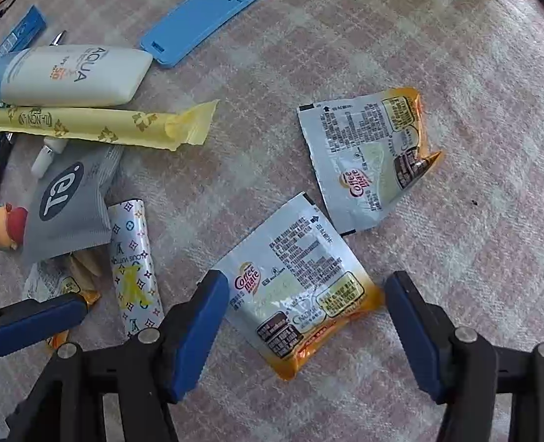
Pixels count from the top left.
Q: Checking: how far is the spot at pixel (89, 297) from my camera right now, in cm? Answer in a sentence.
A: The spot at pixel (89, 297) sits about 15.7 cm away.
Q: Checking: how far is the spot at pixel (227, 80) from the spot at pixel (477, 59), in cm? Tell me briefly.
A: 16.6 cm or so.
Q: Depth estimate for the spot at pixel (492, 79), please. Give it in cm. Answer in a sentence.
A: Its depth is about 14.3 cm.
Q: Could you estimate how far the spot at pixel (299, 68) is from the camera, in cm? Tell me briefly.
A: About 16.2 cm from the camera.
